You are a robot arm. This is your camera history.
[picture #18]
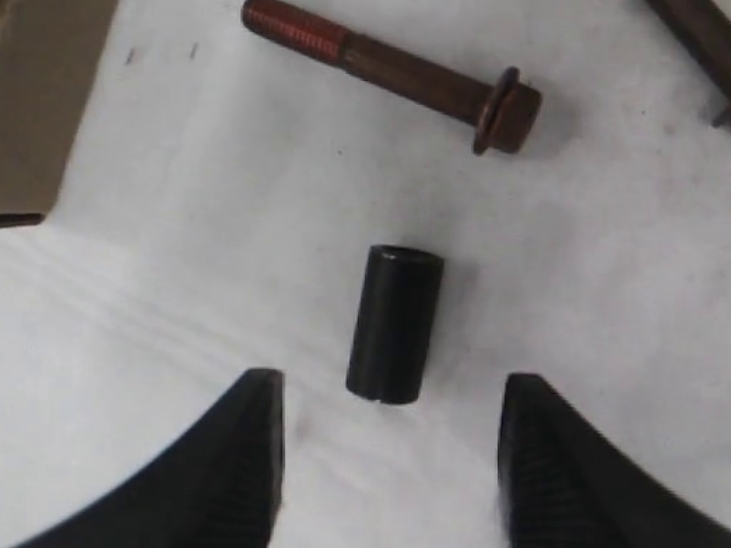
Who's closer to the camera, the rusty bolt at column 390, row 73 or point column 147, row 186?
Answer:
rusty bolt at column 390, row 73
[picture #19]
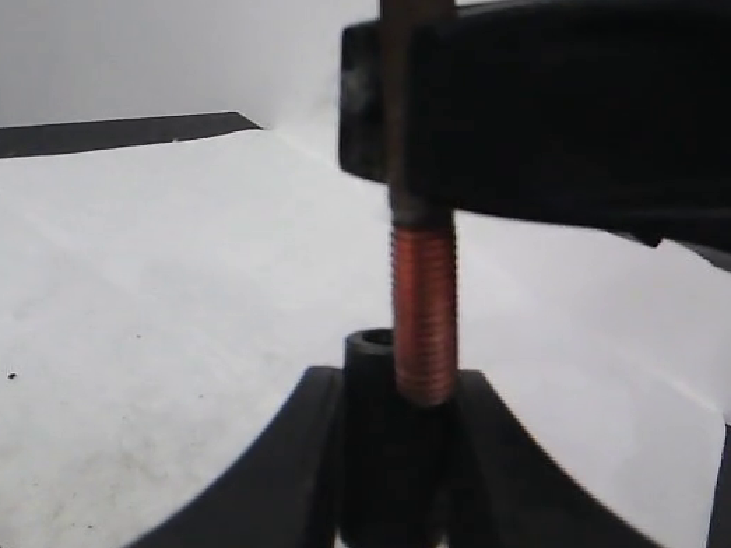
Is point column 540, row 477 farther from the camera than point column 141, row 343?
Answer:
No
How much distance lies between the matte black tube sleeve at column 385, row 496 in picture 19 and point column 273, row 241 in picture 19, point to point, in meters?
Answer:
0.521
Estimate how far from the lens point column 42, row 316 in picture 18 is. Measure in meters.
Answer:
0.191
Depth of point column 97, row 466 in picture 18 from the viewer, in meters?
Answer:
0.192
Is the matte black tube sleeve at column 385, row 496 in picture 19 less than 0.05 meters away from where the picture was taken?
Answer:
No
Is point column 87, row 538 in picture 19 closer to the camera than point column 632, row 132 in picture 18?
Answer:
No
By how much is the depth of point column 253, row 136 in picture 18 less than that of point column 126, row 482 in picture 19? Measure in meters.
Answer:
0.182
